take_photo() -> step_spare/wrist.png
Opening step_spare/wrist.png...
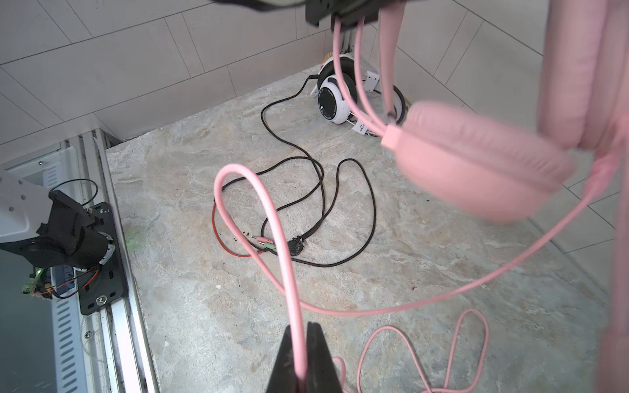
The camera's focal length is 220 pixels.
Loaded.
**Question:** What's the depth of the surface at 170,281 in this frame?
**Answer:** Roughly 40.3 centimeters

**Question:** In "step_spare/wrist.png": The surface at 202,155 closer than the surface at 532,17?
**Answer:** No

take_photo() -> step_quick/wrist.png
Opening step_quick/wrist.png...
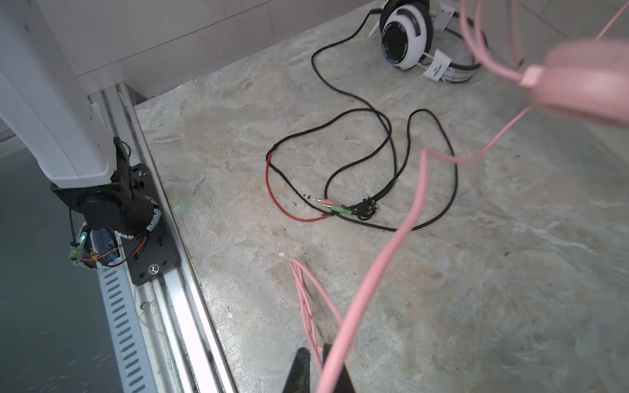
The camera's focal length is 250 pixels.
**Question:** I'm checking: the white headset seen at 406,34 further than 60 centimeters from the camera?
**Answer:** No

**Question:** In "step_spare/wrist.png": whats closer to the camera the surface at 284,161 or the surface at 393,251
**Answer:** The surface at 393,251

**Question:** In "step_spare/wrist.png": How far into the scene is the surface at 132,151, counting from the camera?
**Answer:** Roughly 52.2 centimeters

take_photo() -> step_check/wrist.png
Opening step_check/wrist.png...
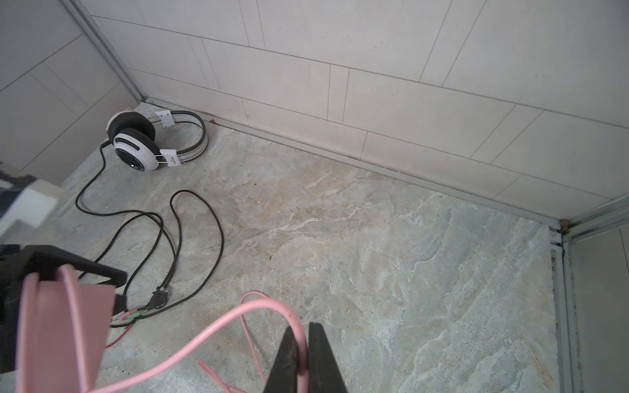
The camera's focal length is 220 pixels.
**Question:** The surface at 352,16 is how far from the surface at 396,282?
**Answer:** Roughly 43.0 centimeters

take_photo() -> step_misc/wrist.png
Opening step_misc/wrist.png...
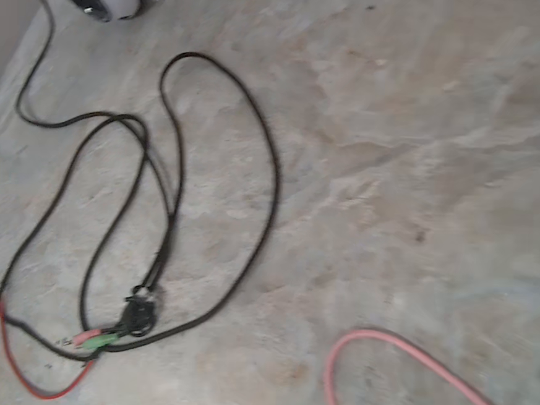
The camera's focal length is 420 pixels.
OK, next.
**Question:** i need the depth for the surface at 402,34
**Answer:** Roughly 31.9 centimeters

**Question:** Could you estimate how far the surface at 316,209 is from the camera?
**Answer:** Roughly 30.6 centimeters

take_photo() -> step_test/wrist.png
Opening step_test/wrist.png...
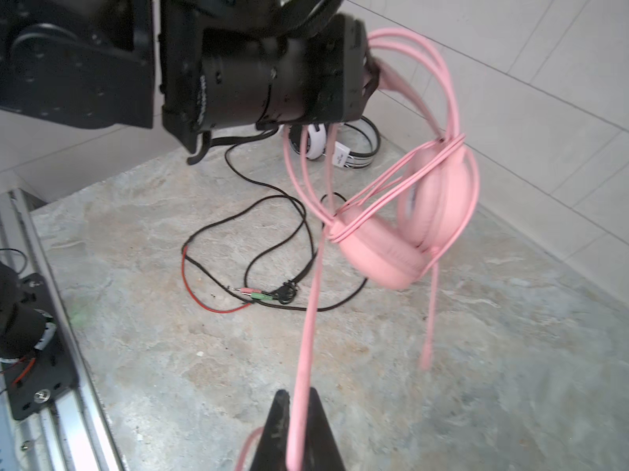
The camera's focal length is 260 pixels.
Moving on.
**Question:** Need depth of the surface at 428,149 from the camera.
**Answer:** Roughly 27.9 centimeters

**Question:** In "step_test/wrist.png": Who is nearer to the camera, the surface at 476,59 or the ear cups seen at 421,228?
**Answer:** The ear cups seen at 421,228

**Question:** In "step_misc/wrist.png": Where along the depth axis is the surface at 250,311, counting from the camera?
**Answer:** Roughly 30.4 centimeters

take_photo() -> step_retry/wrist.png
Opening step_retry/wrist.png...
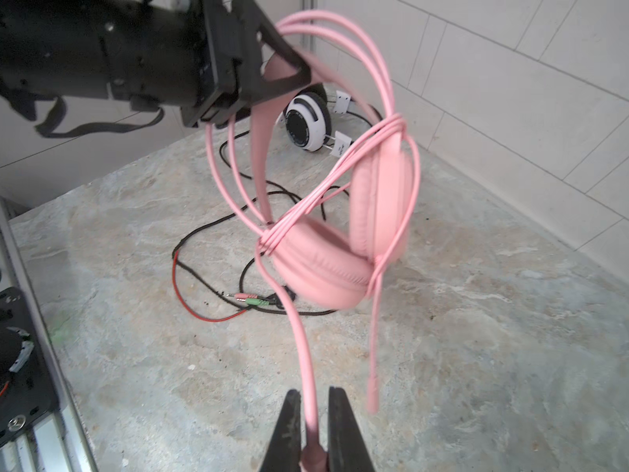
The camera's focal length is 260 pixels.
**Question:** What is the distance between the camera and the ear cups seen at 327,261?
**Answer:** Roughly 21.6 centimeters

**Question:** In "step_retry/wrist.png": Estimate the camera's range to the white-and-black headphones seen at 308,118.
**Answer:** Roughly 51.3 centimeters

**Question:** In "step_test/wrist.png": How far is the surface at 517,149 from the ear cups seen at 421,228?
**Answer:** Roughly 39.4 centimeters

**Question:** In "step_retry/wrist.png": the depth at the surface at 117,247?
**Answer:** Roughly 44.8 centimeters

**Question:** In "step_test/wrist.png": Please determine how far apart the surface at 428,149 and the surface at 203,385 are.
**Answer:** Roughly 38.4 centimeters

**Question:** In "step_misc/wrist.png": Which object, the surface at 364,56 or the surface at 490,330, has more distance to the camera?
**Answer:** The surface at 364,56

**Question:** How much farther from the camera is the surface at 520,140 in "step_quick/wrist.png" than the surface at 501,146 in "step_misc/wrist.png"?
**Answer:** 20.4 centimeters

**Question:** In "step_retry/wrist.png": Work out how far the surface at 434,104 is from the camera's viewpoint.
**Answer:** Roughly 56.5 centimeters

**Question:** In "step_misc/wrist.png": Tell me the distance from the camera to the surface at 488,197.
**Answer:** Roughly 25.9 centimeters

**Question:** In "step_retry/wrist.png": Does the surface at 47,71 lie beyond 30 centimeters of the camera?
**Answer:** No

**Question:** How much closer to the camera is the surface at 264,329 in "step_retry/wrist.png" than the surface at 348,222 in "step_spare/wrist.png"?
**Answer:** 7.1 centimeters

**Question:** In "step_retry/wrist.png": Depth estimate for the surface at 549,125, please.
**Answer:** Roughly 43.5 centimeters

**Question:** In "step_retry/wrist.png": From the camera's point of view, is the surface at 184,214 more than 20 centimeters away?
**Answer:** Yes

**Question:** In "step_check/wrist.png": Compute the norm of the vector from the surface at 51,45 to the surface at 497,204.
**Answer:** Roughly 109.5 centimeters

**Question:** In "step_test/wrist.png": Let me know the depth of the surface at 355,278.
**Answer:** Roughly 45.9 centimeters

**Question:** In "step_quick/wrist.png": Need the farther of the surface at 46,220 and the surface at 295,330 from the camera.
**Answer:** The surface at 46,220

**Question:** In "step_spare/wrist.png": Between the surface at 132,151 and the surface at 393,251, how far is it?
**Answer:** Roughly 62.0 centimeters

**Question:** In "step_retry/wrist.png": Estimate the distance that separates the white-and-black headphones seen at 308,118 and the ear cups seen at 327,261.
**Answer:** Roughly 37.3 centimeters

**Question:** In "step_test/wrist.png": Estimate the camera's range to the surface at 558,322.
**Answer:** Roughly 45.6 centimeters

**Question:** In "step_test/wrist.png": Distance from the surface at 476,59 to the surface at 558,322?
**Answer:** Roughly 44.0 centimeters

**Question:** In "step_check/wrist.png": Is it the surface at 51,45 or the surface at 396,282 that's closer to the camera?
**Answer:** The surface at 396,282

